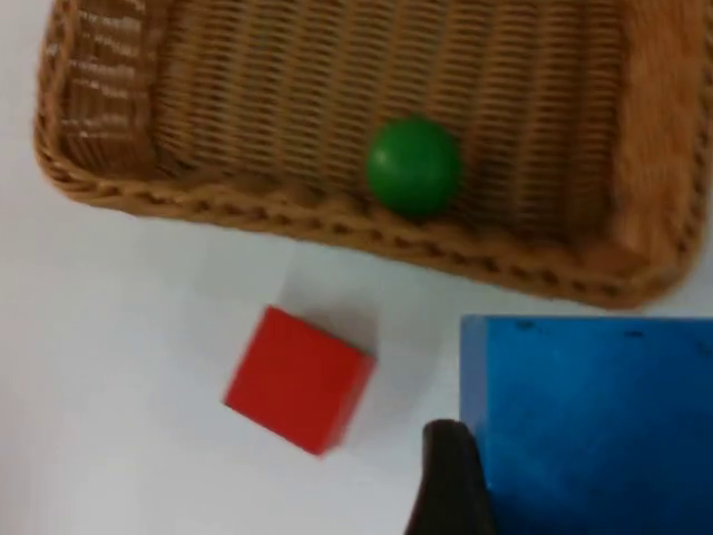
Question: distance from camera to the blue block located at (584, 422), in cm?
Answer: 10.1 centimeters

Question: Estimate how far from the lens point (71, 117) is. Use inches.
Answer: 12.7 inches

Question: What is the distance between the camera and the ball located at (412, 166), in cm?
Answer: 29.7 centimeters

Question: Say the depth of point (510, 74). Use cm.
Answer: 33.7 centimeters

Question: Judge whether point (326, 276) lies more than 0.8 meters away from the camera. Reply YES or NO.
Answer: NO

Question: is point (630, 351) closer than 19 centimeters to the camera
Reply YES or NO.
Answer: YES

